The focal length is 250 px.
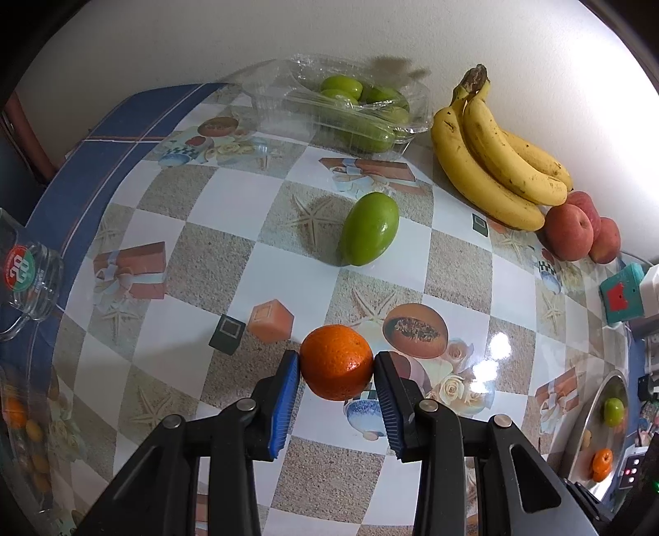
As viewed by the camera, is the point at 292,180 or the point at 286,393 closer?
the point at 286,393

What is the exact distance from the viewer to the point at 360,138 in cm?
21.2

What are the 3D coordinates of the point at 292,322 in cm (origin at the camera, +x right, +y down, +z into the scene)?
(-2.8, 2.2, 17.0)

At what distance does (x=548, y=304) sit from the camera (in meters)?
0.20

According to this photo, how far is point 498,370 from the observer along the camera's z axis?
0.17m

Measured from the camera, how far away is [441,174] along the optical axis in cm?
23.8

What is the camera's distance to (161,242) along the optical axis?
17.4 cm

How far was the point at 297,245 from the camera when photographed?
0.613 feet

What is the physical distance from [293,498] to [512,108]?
0.47m

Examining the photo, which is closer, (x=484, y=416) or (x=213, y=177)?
(x=484, y=416)

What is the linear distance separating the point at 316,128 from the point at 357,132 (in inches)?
2.09

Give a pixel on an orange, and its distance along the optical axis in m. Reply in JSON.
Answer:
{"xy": [337, 362], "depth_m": 0.108}

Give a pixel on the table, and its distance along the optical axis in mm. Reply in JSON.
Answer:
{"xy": [206, 264], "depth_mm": 174}

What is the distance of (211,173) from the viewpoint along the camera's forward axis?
19.8 cm

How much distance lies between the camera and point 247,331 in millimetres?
164

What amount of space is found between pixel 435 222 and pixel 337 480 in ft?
0.73

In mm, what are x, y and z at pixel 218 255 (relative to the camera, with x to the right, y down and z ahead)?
(-87, -27, 177)

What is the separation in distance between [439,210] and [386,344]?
0.448ft

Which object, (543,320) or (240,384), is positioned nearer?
(240,384)
